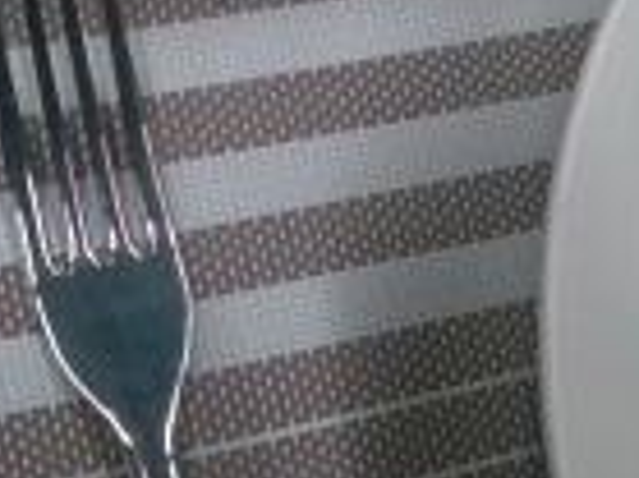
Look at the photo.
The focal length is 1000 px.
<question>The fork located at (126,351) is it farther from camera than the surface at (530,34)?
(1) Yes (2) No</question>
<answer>(2)</answer>
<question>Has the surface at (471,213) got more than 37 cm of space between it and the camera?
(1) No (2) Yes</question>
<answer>(1)</answer>
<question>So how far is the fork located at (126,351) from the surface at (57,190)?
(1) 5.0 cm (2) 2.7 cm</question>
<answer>(2)</answer>
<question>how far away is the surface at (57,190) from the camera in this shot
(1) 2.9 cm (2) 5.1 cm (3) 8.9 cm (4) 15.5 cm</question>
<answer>(4)</answer>
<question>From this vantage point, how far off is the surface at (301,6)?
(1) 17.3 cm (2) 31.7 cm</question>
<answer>(1)</answer>
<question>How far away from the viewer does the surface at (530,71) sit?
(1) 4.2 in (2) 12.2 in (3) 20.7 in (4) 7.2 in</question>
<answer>(4)</answer>
